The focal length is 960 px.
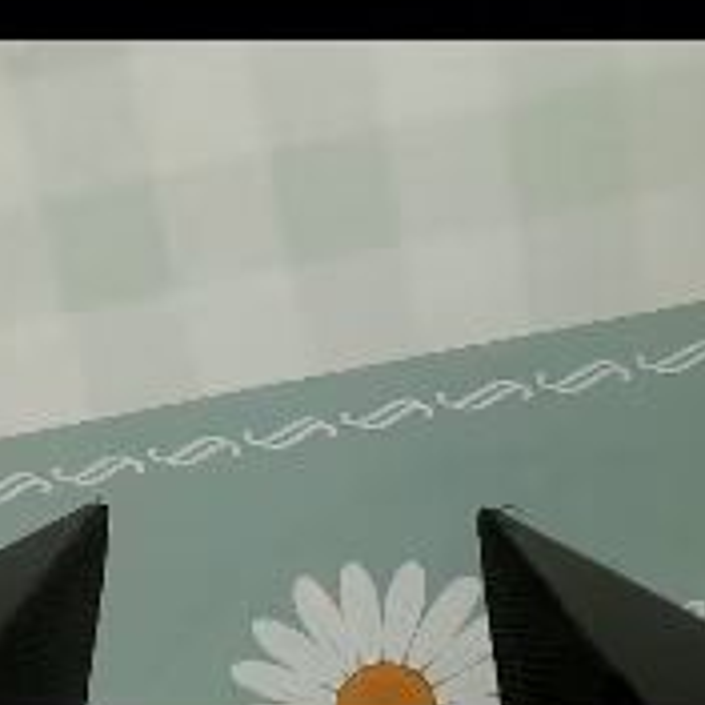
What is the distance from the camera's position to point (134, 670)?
1.158 feet

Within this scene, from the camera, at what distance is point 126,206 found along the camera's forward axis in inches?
12.74

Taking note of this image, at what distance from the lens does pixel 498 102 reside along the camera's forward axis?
0.322 meters

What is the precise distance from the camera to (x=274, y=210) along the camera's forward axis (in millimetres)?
326

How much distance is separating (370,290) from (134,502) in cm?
11.4

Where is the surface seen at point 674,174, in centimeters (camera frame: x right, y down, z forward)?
(10.7, -5.9, 32.8)

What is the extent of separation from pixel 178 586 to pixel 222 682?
42mm

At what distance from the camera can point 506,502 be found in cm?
34.7

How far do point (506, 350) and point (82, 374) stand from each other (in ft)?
0.487

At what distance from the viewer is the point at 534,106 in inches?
12.70

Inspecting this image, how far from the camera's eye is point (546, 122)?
1.062 ft

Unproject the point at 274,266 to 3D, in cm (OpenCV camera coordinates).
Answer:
(-2.7, -2.9, 32.9)

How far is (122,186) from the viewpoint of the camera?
0.322 meters

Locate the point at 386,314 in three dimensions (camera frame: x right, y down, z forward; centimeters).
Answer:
(1.2, -1.3, 33.4)

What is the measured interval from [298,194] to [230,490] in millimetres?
107

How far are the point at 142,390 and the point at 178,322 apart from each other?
2.8 cm

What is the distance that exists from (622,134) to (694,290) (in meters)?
0.059

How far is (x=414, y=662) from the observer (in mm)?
356
